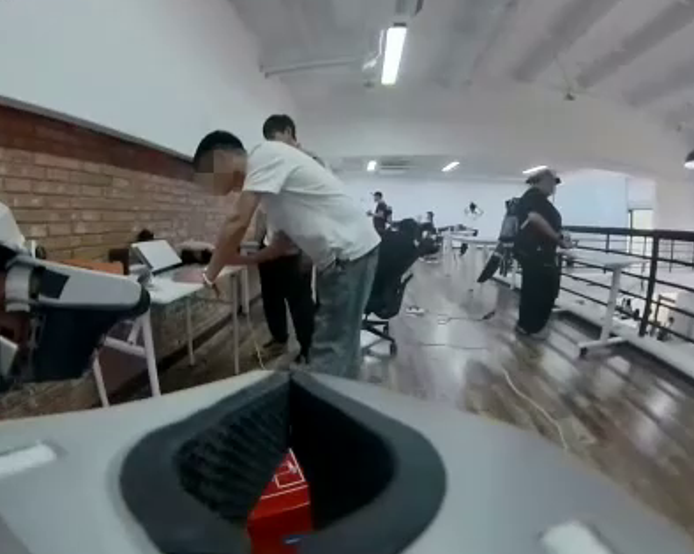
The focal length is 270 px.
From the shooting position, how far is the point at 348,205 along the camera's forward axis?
3.264 feet

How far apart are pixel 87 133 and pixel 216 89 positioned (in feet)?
4.326

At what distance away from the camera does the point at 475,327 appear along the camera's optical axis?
2.663m

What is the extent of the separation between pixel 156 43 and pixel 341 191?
149.0 centimetres

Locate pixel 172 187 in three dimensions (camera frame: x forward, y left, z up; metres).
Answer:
(1.470, 1.160, 0.584)

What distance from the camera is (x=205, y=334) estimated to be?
205.2 cm

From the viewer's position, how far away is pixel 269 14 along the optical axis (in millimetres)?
1913

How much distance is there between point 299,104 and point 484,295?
4.210m

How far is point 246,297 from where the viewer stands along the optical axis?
2663 millimetres

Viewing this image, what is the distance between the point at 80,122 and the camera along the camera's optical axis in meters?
0.660

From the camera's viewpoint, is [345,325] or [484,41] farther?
[484,41]

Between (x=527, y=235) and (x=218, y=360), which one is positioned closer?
(x=218, y=360)

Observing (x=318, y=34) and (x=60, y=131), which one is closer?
(x=60, y=131)

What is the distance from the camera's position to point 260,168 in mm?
846

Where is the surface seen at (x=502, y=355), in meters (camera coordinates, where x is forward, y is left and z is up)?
(2.067, -1.250, -0.641)

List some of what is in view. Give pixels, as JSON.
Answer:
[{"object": "red box", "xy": [281, 505]}]

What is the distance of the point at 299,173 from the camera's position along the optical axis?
0.883m

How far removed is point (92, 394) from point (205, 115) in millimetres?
1993
